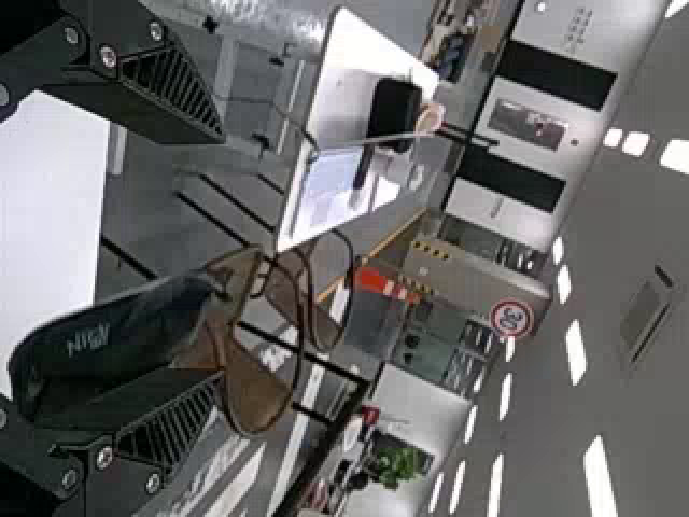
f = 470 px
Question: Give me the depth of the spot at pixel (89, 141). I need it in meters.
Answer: about 0.506 meters

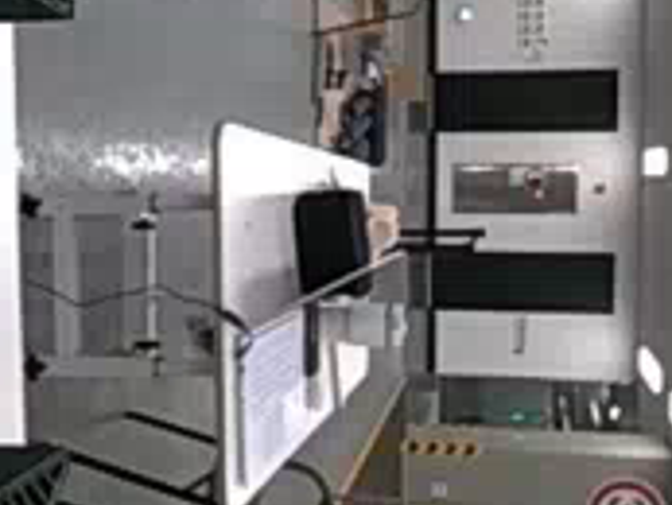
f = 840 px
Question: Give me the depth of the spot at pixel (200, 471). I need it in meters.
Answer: about 2.949 meters

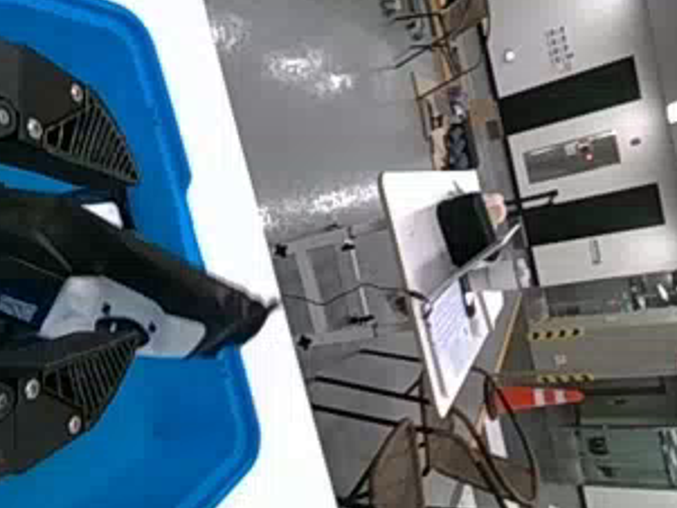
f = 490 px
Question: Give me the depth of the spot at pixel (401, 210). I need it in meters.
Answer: about 1.209 meters

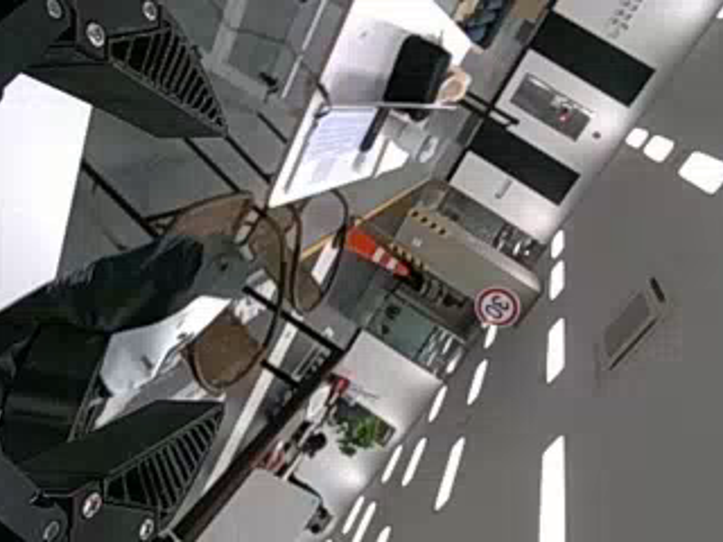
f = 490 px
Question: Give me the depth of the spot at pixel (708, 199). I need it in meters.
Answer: about 3.886 meters

